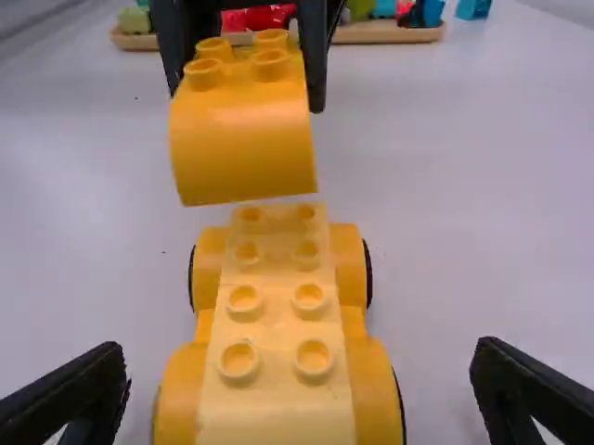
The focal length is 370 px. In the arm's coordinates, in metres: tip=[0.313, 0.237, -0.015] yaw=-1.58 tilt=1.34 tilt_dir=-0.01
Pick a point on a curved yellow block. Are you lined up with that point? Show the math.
Curved yellow block: pixel (239, 132)
Going straight down, the gripper lands at: (300, 360)
Error right in the picture ≈ -0.012 m
Error up in the picture ≈ 0.020 m
Picture right, in the arm's axes = (cos(yaw), sin(yaw)) = (cos(-1.58), sin(-1.58)) = (-0.009, -1.000)
Picture up, in the arm's axes = (-sin(yaw), cos(yaw)) = (1.000, -0.009)
Move = error right × picture right + error up × picture up = -0.012 × (-0.009, -1.000) + 0.020 × (1.000, -0.009) = (0.020, 0.012) m
New position = tip + move = (0.313, 0.237) + (0.020, 0.012) = (0.333, 0.249) m
Distance to move = √(0.020² + 0.012²) = 0.023 m
Lined up (within 0.02 m)? 0.023 ≥ 0.02, so no
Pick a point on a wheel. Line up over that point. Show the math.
Wheel: pixel (190, 269)
Going straight down, the gripper lands at: (300, 360)
Error right in the picture ≈ -0.037 m
Error up in the picture ≈ 0.036 m
Picture right, in the arm's axes = (cos(yaw), sin(yaw)) = (cos(-1.58), sin(-1.58)) = (-0.009, -1.000)
Picture up, in the arm's axes = (-sin(yaw), cos(yaw)) = (1.000, -0.009)
Move = error right × picture right + error up × picture up = -0.037 × (-0.009, -1.000) + 0.036 × (1.000, -0.009) = (0.036, 0.037) m
New position = tip + move = (0.313, 0.237) + (0.036, 0.037) = (0.349, 0.274) m
Distance to move = √(0.036² + 0.037²) = 0.052 m
Lined up before moving (within 0.02 m)? 0.052 ≥ 0.02, so no
